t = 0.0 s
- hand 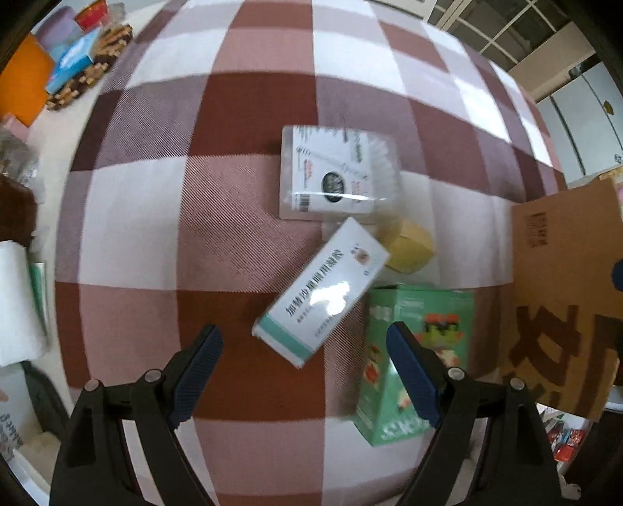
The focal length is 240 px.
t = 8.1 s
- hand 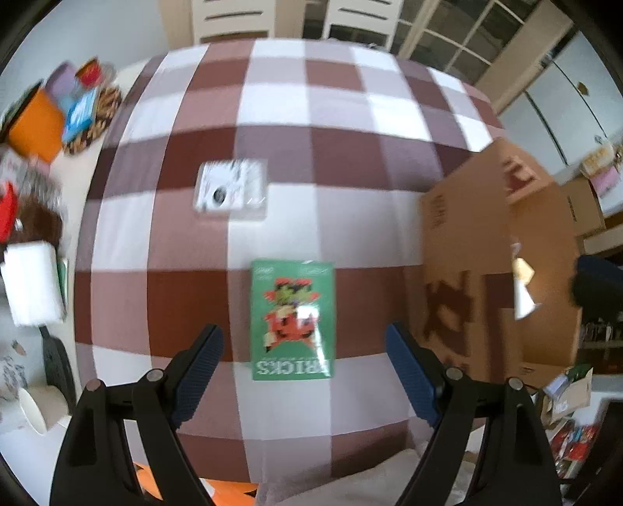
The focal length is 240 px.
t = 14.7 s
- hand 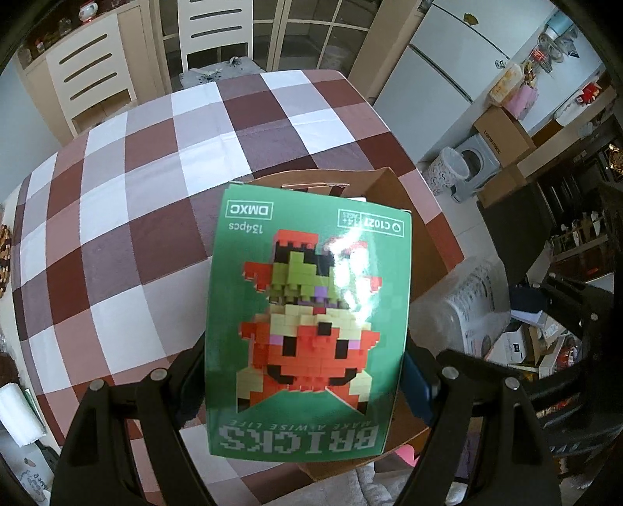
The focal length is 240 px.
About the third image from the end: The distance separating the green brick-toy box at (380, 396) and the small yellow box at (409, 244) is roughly 11 centimetres.
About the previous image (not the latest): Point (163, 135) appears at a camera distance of 29 centimetres.
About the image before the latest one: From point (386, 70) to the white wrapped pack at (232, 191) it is 44 centimetres.
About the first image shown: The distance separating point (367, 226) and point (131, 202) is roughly 20 centimetres.
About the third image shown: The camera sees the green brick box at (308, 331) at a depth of 9 centimetres.
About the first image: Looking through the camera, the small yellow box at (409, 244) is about 16 centimetres away.
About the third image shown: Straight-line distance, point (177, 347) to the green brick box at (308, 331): 27 centimetres.
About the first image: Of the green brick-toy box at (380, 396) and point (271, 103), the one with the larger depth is point (271, 103).
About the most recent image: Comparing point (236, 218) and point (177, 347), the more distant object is point (177, 347).
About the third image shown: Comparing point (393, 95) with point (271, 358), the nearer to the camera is point (271, 358).
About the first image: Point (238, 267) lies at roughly 17 centimetres from the camera.
